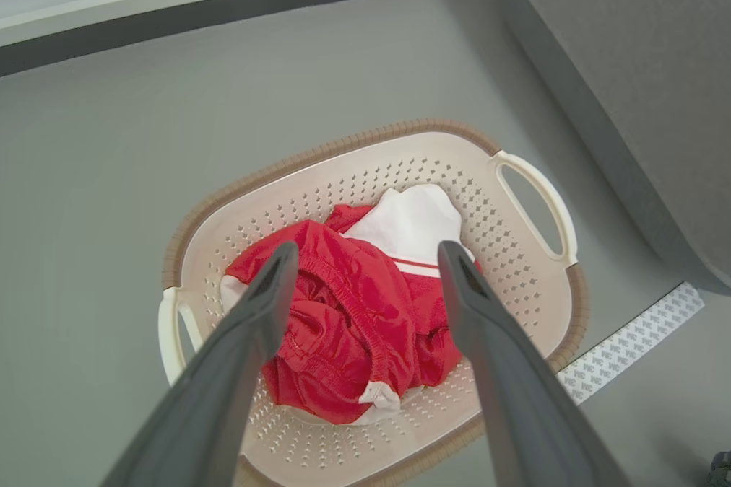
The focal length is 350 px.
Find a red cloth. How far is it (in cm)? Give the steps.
Location: (368, 330)
Endpoints: (307, 220), (373, 382)
Size in pixels = sqrt((373 - 307)**2 + (382 - 220)**2) = 175 px
Real size ~ 16.5 cm
Depth = focal length * real size / size in pixels = 350 * 16.5 / 175 = 33.0 cm
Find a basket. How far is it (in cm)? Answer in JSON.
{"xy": [300, 452], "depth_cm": 28.0}
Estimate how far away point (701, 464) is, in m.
0.396
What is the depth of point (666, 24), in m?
0.327
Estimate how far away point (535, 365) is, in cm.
6.7
